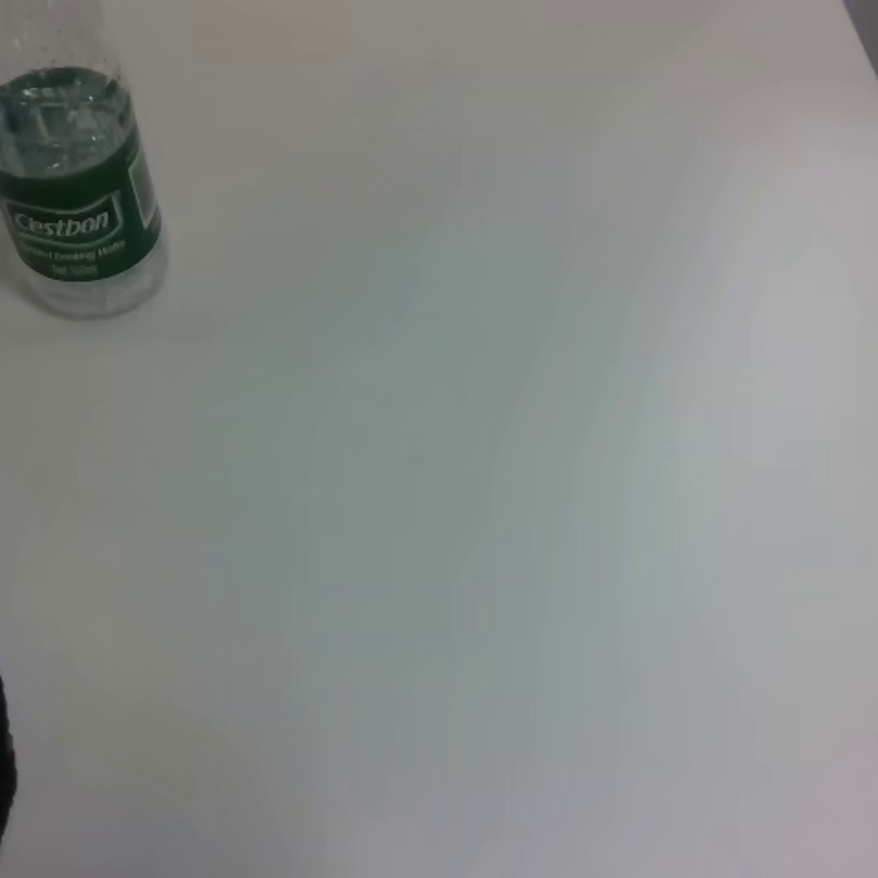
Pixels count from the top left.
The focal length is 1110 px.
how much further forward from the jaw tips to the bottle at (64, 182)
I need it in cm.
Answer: 29.0
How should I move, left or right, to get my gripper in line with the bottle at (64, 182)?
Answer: left
